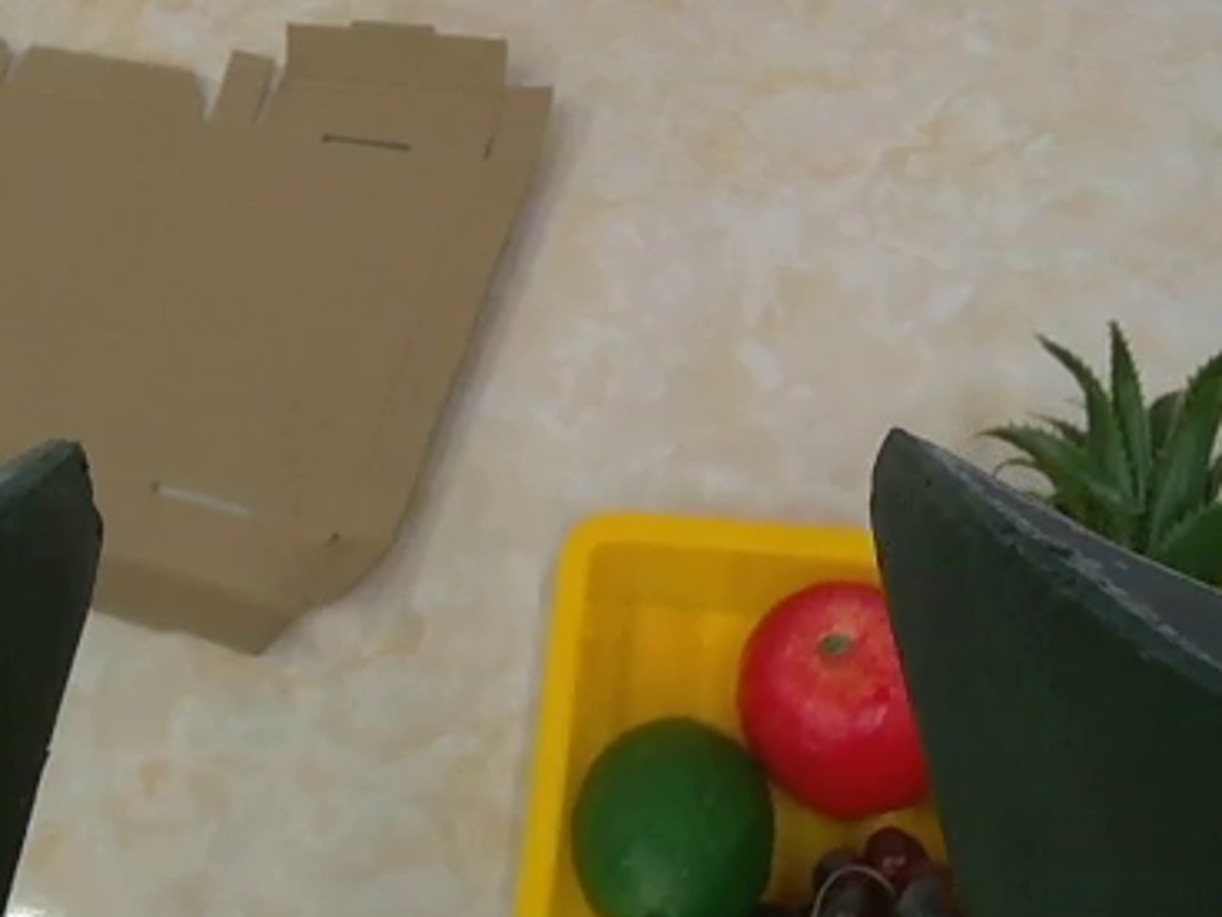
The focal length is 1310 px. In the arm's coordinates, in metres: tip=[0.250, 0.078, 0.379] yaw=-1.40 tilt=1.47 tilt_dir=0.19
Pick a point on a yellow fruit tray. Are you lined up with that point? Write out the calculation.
Yellow fruit tray: at (662, 599)
Going straight down, the gripper lands at: (642, 898)
Offset right in the picture ~ 0.011 m
Offset up in the picture ~ 0.114 m
Picture right, in the arm's axes = (cos(yaw), sin(yaw)) = (cos(-1.40), sin(-1.40)) = (0.170, -0.985)
Picture up, in the arm's axes = (-sin(yaw), cos(yaw)) = (0.985, 0.170)
Move = offset right * picture right + offset up * picture up = 0.011 * (0.170, -0.985) + 0.114 * (0.985, 0.170) = (0.114, 0.009) m
Goal = tip + move = (0.250, 0.078) + (0.114, 0.009) = (0.364, 0.087) m
Distance to move = sqrt(0.114**2 + 0.009**2) = 0.114 m
Lined up (within 0.02 m)? 0.114 >= 0.02, so no
